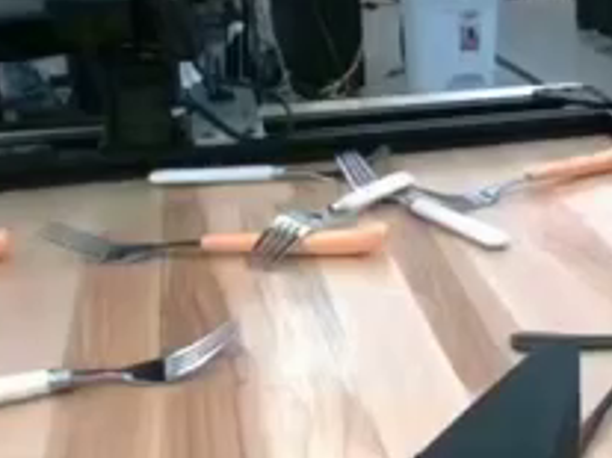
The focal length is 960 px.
Looking through the camera, pixel [385, 302] is about 0.52 m away.
Pixel [252, 435] sits 0.42 m from the camera.
The depth of pixel [453, 296] is 0.52 m.
From the camera's viewpoint, the farther of pixel [335, 128] and pixel [430, 424] is pixel [335, 128].
From where the picture was taken, pixel [450, 39] is about 3.50 m away.
